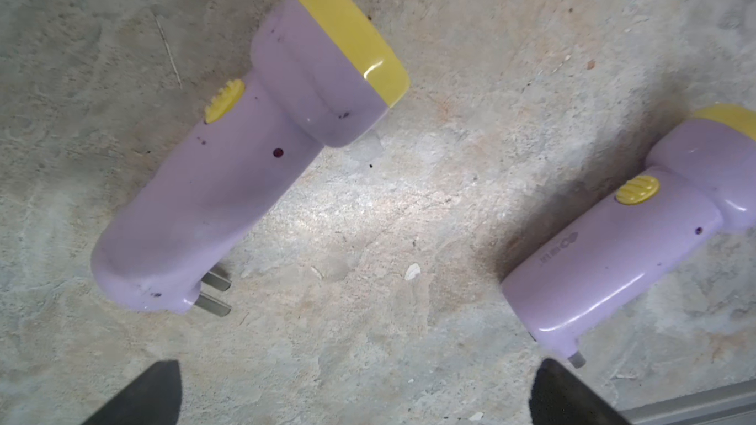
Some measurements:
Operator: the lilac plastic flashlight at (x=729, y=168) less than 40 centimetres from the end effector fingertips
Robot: yes
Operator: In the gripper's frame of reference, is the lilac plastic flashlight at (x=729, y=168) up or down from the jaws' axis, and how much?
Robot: 2.1 centimetres up
